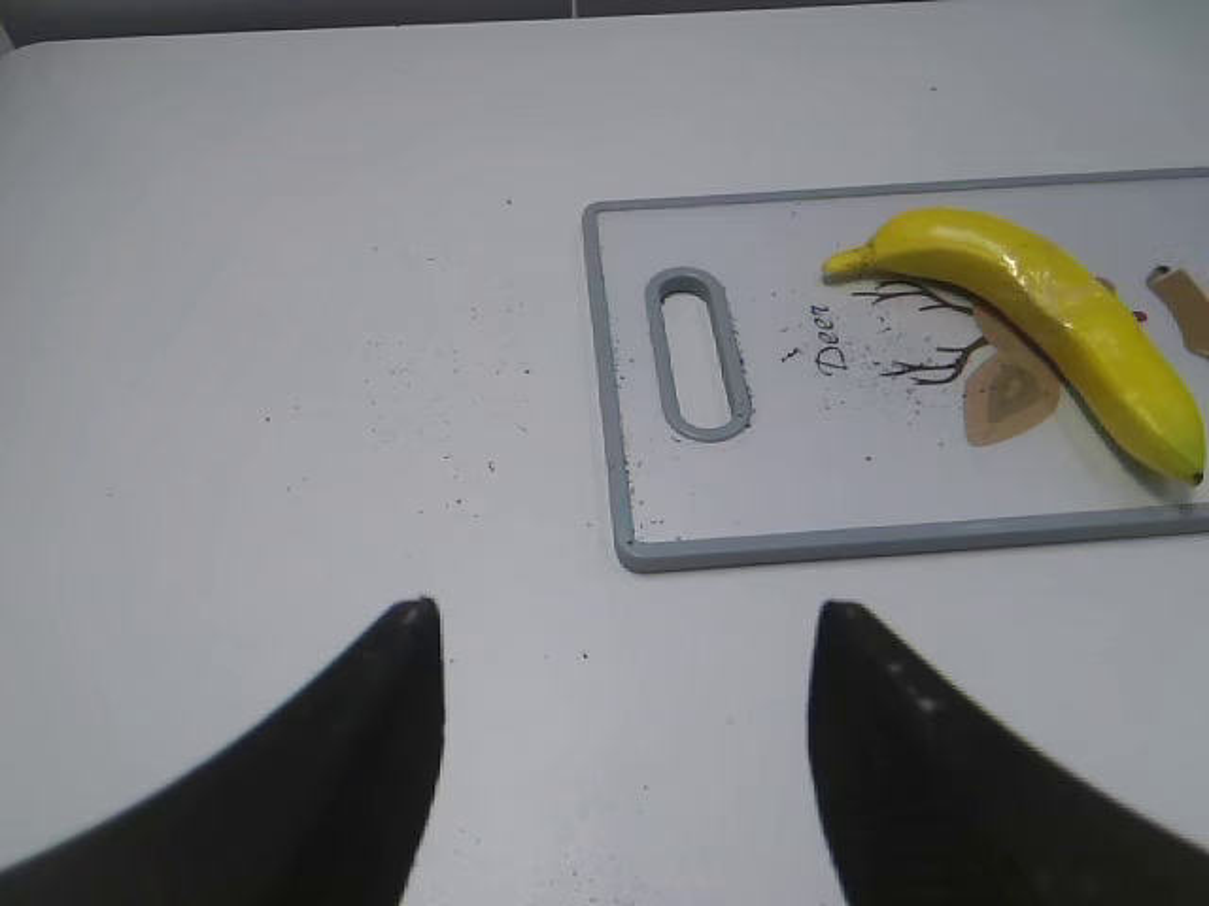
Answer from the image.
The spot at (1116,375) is 0.03 m above the table.
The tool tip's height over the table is 0.22 m.
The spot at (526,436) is 0.00 m above the table.
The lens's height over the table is 0.33 m.
